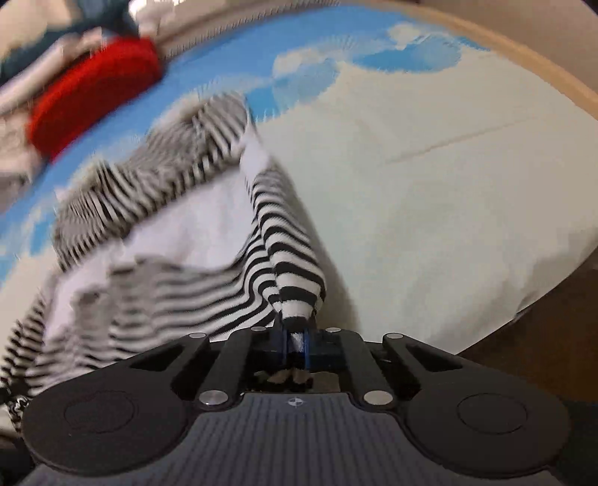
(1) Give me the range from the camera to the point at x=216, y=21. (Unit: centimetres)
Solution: 96.4
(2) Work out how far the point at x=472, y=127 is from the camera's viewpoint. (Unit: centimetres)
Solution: 27.4
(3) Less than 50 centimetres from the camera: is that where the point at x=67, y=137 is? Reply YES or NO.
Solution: NO
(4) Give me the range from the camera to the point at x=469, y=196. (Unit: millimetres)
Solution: 228
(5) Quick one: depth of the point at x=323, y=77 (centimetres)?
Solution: 42.8
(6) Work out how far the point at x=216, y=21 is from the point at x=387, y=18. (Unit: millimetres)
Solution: 871
